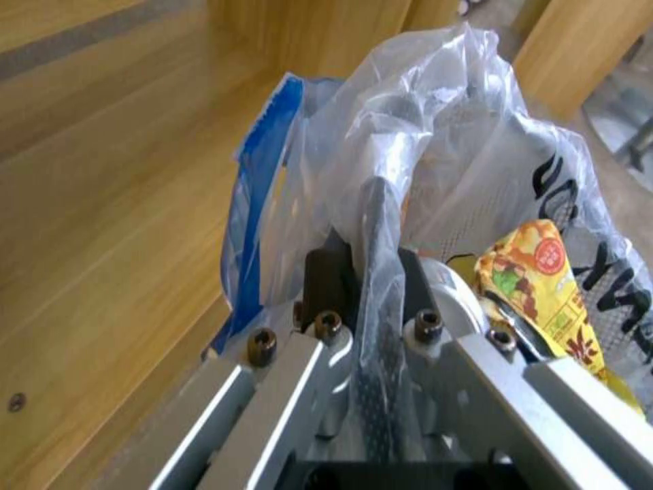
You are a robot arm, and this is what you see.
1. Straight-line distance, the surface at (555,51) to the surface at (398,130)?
I'd say 1204 mm.
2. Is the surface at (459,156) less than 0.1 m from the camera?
Nope
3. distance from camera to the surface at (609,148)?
It's 1113 mm away.
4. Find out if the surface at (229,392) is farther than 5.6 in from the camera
Nope
